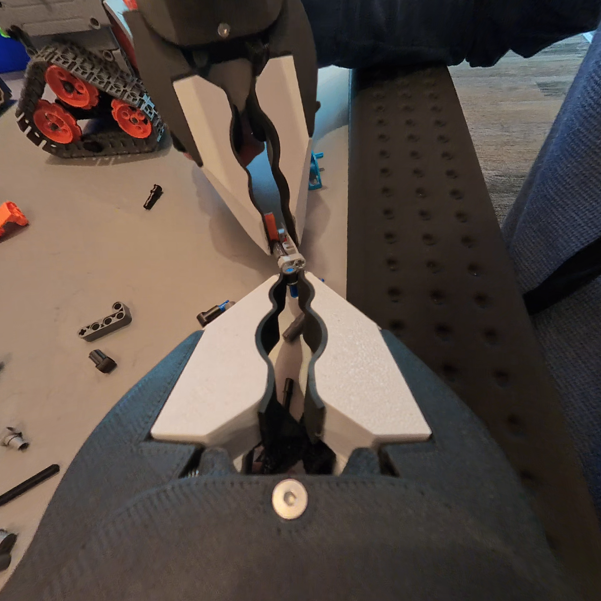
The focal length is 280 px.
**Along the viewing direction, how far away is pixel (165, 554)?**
Depth: 4.2cm.

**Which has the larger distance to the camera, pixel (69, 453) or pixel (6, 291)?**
My answer is pixel (6, 291).

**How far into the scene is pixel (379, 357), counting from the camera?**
Somewhere near 8.4cm.

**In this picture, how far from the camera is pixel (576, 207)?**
It's roughly 15.5cm from the lens.

